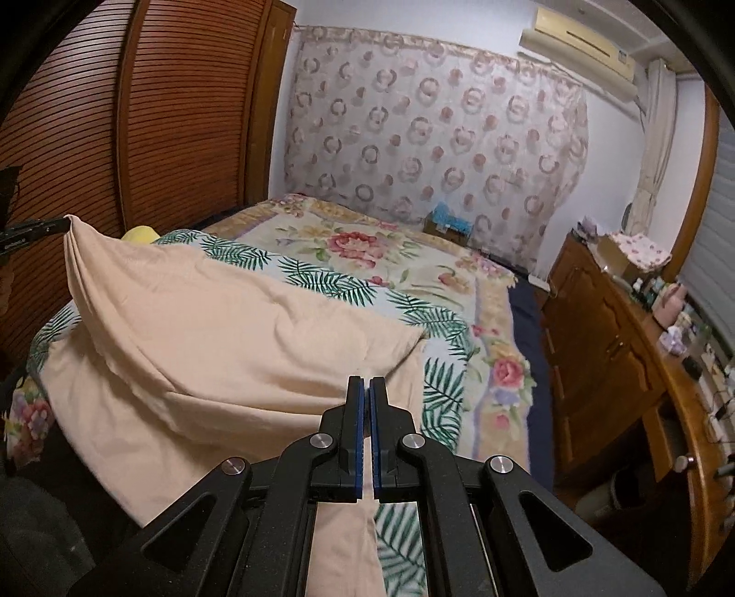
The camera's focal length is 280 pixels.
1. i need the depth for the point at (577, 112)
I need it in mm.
1163 mm
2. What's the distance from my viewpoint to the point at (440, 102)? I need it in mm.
1502 mm
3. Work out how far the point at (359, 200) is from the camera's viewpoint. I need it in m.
2.083 m
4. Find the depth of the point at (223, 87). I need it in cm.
82.1 cm
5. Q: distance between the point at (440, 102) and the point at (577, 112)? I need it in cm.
95.4 cm
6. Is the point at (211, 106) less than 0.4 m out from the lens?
no
